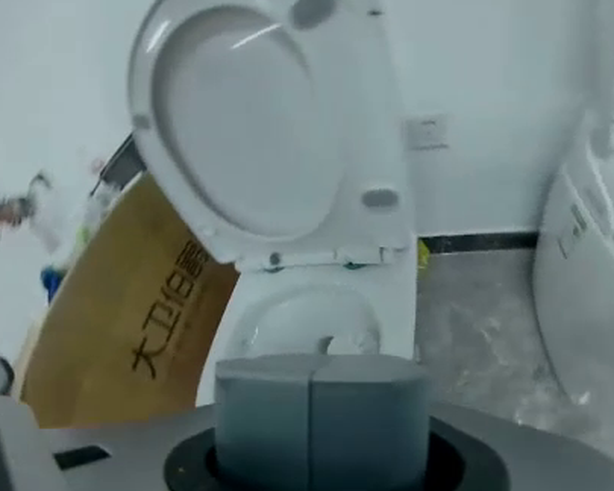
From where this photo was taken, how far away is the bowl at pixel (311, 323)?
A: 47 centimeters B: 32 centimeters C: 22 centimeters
A
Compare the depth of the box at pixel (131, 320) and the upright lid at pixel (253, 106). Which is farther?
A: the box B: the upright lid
A
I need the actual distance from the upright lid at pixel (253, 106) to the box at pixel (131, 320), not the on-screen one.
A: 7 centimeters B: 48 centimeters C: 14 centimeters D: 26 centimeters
B
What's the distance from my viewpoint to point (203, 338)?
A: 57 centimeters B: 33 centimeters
A
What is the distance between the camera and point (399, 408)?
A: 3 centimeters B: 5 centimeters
B
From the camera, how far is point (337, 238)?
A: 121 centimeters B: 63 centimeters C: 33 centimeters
C
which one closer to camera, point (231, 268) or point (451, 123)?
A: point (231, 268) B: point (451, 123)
B
